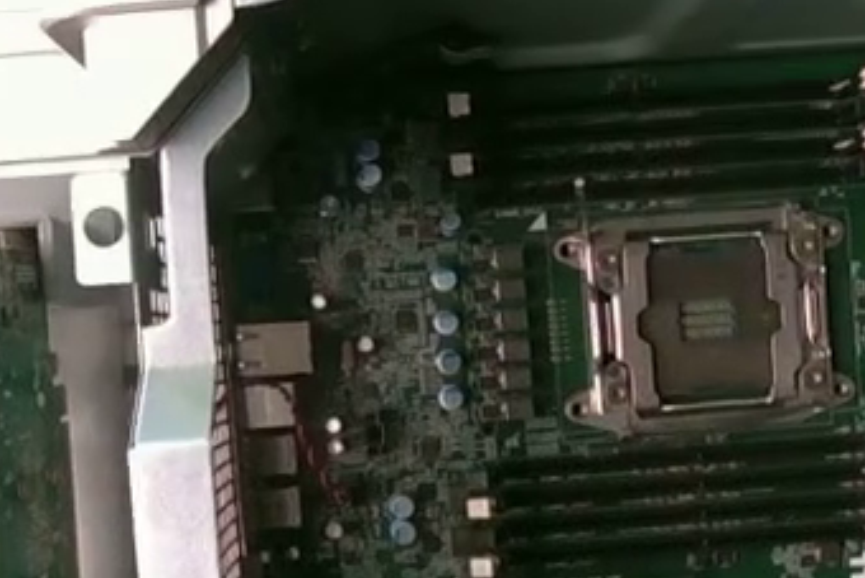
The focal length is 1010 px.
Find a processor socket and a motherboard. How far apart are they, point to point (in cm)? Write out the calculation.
Processor socket: pixel (705, 317), depth ≈ 35.3 cm
Motherboard: pixel (672, 383), depth ≈ 35.3 cm
Gap across the image ≈ 2.6 cm
Depth gap = 35.3 - 35.3 = 0.0 cm
Straight-line distance = √(gap across the image² + depth gap²) = √(2.6² + 0.0²) = 2.6 cm
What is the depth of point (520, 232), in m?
0.355
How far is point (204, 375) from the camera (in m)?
0.216
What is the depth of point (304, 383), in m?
0.353
